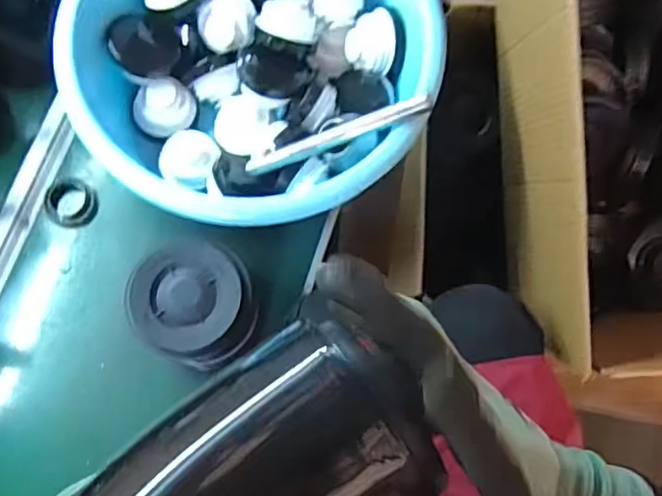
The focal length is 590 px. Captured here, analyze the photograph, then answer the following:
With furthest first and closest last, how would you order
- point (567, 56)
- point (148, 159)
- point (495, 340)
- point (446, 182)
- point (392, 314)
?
1. point (446, 182)
2. point (148, 159)
3. point (495, 340)
4. point (567, 56)
5. point (392, 314)

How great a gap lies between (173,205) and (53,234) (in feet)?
0.596

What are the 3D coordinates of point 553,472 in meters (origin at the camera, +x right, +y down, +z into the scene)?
(0.107, 0.109, 0.274)

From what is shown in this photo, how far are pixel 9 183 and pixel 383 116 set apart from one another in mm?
471

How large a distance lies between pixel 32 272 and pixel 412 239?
46.3 centimetres

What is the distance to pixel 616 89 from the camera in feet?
2.488

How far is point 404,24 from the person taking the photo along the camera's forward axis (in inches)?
27.35

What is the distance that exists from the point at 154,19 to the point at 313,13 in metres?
0.183

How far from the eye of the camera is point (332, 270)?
0.968 ft

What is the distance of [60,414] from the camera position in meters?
0.638

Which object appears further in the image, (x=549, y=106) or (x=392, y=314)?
(x=549, y=106)

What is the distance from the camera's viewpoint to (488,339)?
0.633 meters

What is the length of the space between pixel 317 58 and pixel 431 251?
41.2 centimetres

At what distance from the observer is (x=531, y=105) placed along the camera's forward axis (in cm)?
65.3

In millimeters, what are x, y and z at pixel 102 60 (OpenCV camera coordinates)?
(-249, -200, 670)

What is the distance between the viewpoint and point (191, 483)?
11.02 inches

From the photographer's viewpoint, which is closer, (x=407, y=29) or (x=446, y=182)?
(x=407, y=29)

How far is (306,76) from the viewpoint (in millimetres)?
708

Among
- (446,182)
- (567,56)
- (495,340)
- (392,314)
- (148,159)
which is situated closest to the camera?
(392,314)

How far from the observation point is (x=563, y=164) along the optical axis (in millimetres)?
591

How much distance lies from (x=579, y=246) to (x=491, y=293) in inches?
3.97

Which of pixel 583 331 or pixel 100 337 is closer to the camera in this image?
pixel 583 331

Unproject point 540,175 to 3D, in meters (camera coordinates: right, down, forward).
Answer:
(0.225, -0.073, 0.653)
